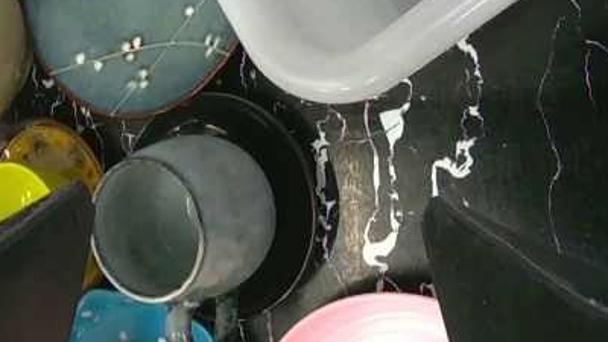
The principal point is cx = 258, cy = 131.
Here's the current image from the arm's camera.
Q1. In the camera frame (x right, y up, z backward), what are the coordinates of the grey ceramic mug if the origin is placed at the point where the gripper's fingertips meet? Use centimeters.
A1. (-3.5, -0.4, -15.9)

